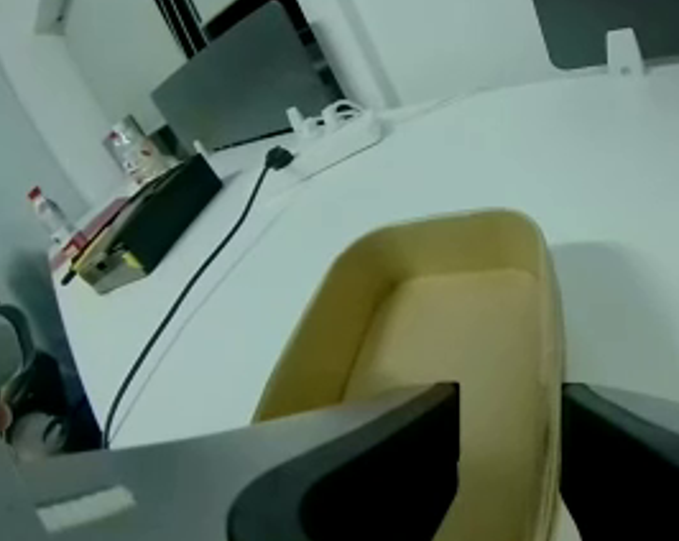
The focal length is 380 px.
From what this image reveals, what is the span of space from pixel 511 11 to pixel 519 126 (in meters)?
0.241

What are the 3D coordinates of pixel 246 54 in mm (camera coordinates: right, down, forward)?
(-213, -416, 745)

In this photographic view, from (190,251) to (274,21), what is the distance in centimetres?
40.6

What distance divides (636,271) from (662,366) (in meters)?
0.063

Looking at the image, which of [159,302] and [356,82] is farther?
[356,82]

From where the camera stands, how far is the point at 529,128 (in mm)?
347

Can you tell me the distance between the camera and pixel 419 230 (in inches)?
7.75

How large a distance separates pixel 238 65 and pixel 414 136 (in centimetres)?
50.5

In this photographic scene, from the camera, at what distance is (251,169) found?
793mm

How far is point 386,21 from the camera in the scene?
59.5cm

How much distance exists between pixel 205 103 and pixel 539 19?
0.885 m

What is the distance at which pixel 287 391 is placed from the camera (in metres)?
0.192

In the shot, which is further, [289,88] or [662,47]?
[289,88]

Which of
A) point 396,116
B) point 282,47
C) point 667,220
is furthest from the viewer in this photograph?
point 282,47

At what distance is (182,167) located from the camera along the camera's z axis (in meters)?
0.755

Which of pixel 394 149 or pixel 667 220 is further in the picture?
pixel 394 149

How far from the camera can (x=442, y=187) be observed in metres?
0.356

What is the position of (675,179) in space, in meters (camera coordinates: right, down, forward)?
(0.226, -0.058, 0.190)

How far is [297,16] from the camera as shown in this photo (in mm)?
693

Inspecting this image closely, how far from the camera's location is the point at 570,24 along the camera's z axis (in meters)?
0.319

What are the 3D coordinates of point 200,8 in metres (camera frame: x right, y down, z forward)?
(-0.518, -0.804, 1.155)

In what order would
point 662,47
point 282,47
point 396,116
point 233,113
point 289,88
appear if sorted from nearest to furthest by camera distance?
point 662,47
point 396,116
point 282,47
point 289,88
point 233,113

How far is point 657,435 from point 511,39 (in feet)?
1.950
